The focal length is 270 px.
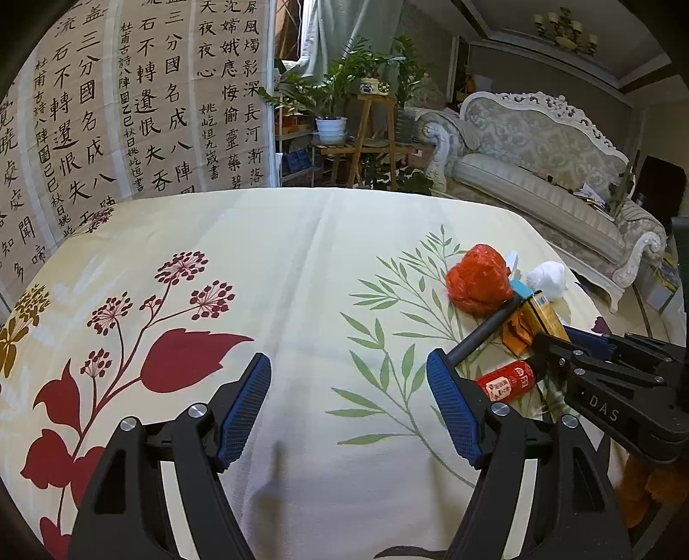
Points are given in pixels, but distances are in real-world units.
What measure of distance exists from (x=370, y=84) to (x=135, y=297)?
4.380 ft

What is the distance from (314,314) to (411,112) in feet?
4.725

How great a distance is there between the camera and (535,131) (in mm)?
1378

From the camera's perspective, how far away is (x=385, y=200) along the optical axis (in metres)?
0.341

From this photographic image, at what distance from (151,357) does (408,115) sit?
4.859 ft

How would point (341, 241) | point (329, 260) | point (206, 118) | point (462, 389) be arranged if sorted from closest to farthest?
point (462, 389), point (329, 260), point (341, 241), point (206, 118)

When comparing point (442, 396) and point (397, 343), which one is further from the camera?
point (397, 343)

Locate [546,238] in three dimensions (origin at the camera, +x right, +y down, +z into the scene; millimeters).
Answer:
(1207, -310, 1260)

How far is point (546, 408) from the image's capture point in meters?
0.130

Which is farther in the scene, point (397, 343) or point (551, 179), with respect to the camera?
point (551, 179)

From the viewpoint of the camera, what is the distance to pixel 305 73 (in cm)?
97.9

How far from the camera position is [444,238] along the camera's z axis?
0.279 m

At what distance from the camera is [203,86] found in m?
0.599

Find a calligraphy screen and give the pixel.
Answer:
(128,94)

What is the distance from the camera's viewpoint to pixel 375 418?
13.2 centimetres

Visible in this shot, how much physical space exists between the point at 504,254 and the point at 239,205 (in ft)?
1.097

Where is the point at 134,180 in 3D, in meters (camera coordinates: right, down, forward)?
(-0.693, -0.353, 0.592)

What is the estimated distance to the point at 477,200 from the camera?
4.755 ft
